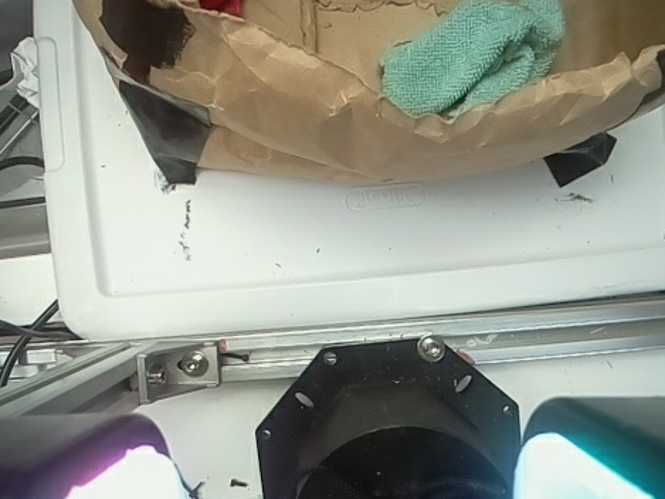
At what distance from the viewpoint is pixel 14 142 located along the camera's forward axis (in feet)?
0.980

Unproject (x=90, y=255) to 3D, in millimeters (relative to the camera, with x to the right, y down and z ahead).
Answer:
(-146, 3, 278)

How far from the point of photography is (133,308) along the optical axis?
27.7cm

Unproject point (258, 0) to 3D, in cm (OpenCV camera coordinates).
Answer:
(-4.5, -15.3, 29.0)

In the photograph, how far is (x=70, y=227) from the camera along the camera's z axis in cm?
28.0

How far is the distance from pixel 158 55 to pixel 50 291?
191 millimetres

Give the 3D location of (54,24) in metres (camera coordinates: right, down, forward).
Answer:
(-0.177, -0.144, 0.290)

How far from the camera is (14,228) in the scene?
29.5cm

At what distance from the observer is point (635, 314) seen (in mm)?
276

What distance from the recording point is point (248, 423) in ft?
0.907

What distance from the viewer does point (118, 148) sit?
28.6 cm

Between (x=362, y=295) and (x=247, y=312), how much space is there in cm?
6.9

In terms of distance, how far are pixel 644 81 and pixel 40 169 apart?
1.069 feet

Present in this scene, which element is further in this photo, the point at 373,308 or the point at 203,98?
the point at 373,308

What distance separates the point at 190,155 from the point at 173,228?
0.185ft

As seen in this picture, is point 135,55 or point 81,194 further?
point 81,194

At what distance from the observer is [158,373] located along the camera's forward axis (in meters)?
0.266

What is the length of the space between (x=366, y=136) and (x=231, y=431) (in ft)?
0.651

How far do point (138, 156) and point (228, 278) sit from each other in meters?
0.094

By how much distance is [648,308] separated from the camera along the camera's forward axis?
276mm
